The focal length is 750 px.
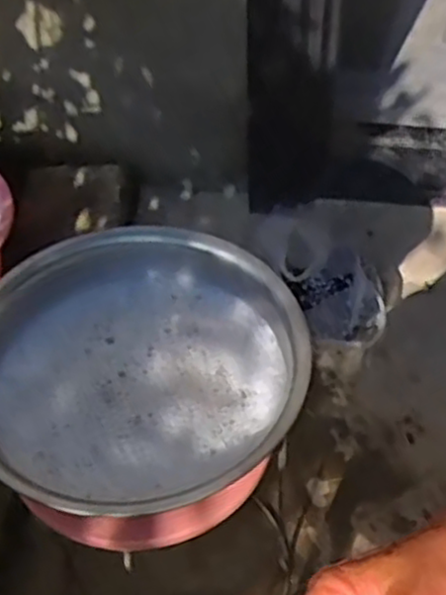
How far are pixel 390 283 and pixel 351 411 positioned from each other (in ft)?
0.928

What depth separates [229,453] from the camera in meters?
0.738

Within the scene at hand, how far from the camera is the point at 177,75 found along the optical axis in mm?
1497

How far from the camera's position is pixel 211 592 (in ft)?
3.886

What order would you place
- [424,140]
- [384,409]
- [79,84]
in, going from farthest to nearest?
[424,140] > [79,84] > [384,409]

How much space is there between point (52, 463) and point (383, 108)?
4.467 feet

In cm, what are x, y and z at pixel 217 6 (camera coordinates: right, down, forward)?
(-1.1, -49.3, 142.5)

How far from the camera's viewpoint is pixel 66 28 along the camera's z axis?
4.898 ft

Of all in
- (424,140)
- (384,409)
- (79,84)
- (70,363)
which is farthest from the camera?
(424,140)

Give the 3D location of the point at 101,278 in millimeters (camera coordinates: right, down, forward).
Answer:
(-140, -18, 880)

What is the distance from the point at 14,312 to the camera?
0.834 m

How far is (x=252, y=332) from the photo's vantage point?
846 mm

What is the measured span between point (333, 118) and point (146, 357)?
0.935 meters

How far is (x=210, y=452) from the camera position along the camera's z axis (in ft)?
2.426

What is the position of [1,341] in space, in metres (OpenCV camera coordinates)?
(-0.239, 0.049, 0.813)

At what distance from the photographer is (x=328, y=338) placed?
1382 mm

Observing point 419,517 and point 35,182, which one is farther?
point 35,182

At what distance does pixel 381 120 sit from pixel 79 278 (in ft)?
3.662

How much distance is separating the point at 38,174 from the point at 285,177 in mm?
508

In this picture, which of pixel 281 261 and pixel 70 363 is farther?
pixel 281 261

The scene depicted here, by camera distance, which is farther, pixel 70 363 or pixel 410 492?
pixel 410 492

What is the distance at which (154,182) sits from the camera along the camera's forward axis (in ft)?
5.360

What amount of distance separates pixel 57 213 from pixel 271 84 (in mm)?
486
